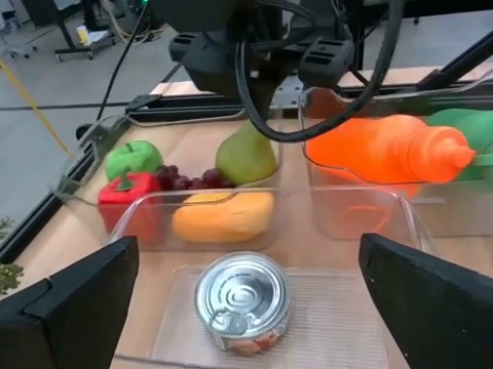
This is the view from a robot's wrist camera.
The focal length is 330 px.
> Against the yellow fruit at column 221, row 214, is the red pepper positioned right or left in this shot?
Left
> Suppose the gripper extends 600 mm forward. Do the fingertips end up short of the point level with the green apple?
No
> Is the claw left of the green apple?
No
